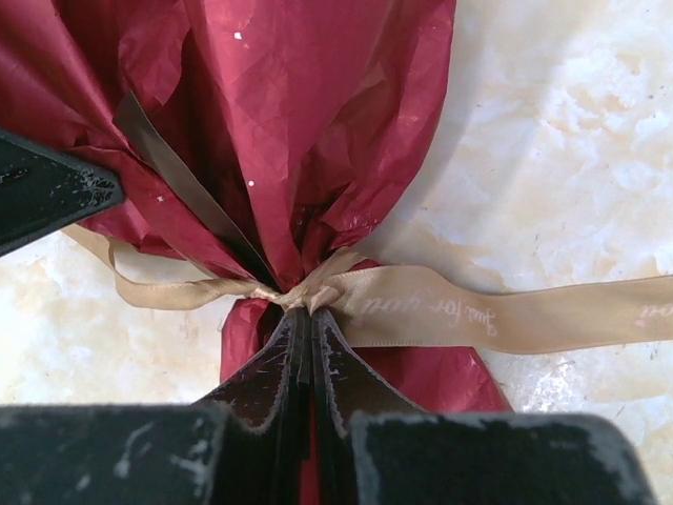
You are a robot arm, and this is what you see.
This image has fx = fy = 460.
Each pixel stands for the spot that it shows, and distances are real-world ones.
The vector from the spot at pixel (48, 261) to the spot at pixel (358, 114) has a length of 7.7 inches.
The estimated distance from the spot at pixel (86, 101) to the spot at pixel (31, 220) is 1.9 inches.
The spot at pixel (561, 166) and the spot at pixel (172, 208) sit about 6.2 inches from each other.
